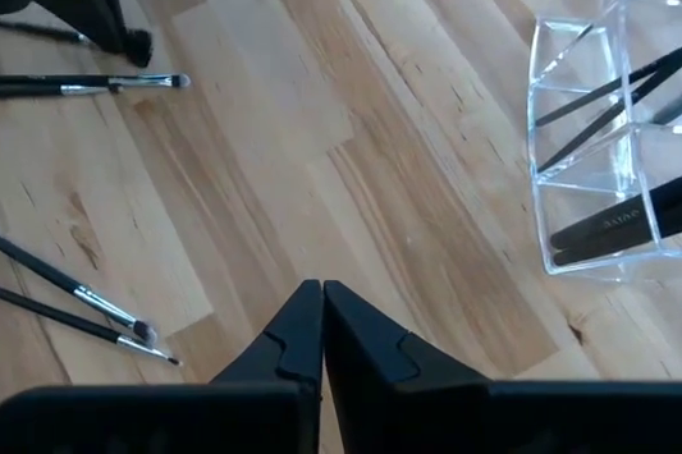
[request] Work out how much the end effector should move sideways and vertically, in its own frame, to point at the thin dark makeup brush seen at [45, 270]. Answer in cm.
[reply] 15.3 to the left and 5.4 down
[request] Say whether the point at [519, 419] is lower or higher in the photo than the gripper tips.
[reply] lower
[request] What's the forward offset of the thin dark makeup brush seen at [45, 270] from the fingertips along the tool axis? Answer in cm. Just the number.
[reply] 12.1
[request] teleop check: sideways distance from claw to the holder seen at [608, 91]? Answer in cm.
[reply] 18.1 to the right
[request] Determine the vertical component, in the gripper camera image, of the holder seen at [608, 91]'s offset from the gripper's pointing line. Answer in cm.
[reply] 4.4 up
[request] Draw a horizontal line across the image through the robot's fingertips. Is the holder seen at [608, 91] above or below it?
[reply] above
